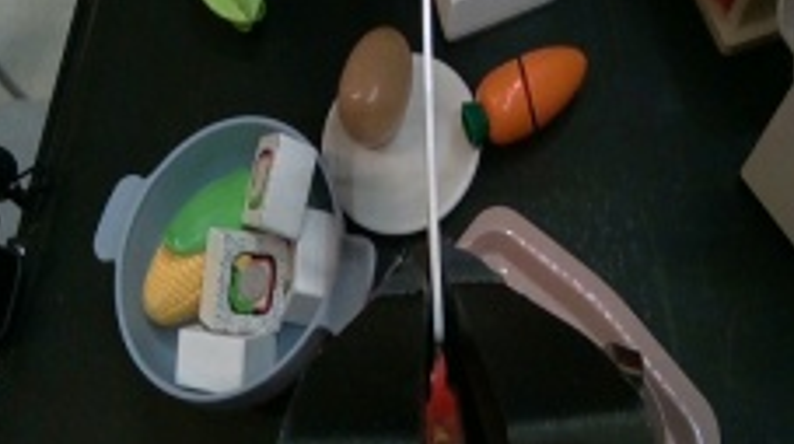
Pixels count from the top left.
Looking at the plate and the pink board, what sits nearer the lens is the pink board.
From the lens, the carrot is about 319mm away.
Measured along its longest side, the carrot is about 79mm.
